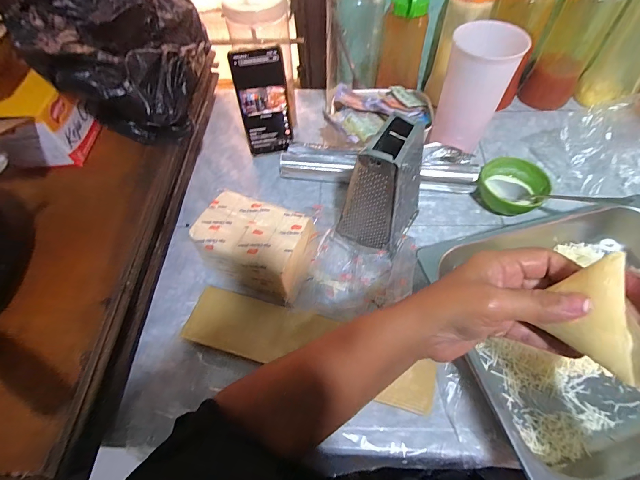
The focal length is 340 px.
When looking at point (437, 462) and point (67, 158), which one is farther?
point (67, 158)

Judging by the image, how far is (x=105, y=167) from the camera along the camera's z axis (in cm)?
46.0

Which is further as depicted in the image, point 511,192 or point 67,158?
point 511,192

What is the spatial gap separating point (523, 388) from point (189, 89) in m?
0.599

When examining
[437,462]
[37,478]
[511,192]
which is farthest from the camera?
[511,192]

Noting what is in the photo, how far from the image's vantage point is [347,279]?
448 millimetres

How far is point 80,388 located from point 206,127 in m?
0.475

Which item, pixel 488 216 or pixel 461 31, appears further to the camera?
pixel 488 216

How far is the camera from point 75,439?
30.2cm

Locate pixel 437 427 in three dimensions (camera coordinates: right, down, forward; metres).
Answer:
(0.125, 0.200, 0.357)

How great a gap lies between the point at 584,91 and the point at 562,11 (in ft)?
0.497

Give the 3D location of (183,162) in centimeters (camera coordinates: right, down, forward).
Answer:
(-21.2, -12.0, 52.2)

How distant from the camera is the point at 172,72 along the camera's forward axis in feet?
1.560

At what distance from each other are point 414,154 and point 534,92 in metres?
0.413

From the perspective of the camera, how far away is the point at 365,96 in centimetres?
59.3

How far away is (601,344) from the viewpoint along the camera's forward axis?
206 mm

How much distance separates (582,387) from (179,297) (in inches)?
19.26

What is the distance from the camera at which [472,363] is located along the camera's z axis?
333 mm

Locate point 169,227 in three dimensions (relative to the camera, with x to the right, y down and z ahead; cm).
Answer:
(-21.5, -1.8, 48.0)

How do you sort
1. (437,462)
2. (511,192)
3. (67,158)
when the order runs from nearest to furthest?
(437,462) → (67,158) → (511,192)

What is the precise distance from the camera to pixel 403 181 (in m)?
0.377

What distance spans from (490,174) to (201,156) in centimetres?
47.7

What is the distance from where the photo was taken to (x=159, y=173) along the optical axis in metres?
0.450
